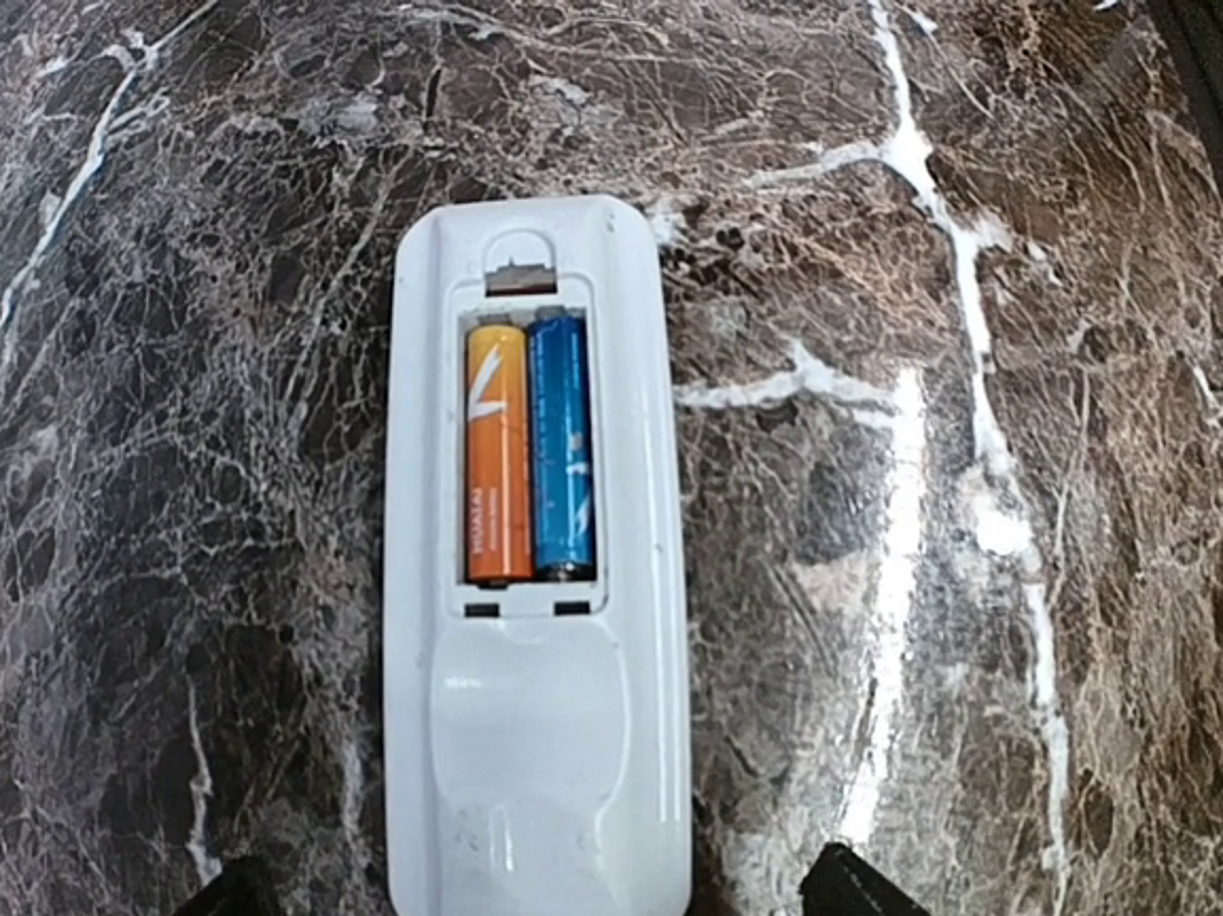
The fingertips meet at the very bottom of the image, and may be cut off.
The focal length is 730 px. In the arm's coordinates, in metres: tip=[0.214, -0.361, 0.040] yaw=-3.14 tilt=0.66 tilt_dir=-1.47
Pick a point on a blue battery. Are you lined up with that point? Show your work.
Blue battery: pixel (556, 340)
Spot straight below the gripper: (547, 885)
Offset right in the picture ≈ 0.002 m
Offset up in the picture ≈ 0.087 m
Picture right, in the arm's axes = (cos(yaw), sin(yaw)) = (cos(-3.14), sin(-3.14)) = (-1.000, -0.002)
Picture up, in the arm's axes = (-sin(yaw), cos(yaw)) = (0.002, -1.000)
Move = offset right · picture right + offset up · picture up = 0.002 · (-1.000, -0.002) + 0.087 · (0.002, -1.000) = (-0.002, -0.087) m
New position = tip + move = (0.214, -0.361) + (-0.002, -0.087) = (0.212, -0.448) m
Distance to move = √((-0.002)² + (-0.087)²) = 0.087 m
Lined up (within 0.02 m)? 0.087 ≥ 0.02, so no
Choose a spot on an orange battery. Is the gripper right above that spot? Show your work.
Orange battery: pixel (494, 380)
Spot straight below the gripper: (547, 885)
Offset right in the picture ≈ -0.008 m
Offset up in the picture ≈ 0.080 m
Picture right, in the arm's axes = (cos(yaw), sin(yaw)) = (cos(-3.14), sin(-3.14)) = (-1.000, -0.002)
Picture up, in the arm's axes = (-sin(yaw), cos(yaw)) = (0.002, -1.000)
Move = offset right · picture right + offset up · picture up = -0.008 · (-1.000, -0.002) + 0.080 · (0.002, -1.000) = (0.008, -0.080) m
New position = tip + move = (0.214, -0.361) + (0.008, -0.080) = (0.222, -0.441) m
Distance to move = √(0.008² + (-0.080)²) = 0.080 m
Lined up (within 0.02 m)? 0.080 ≥ 0.02, so no
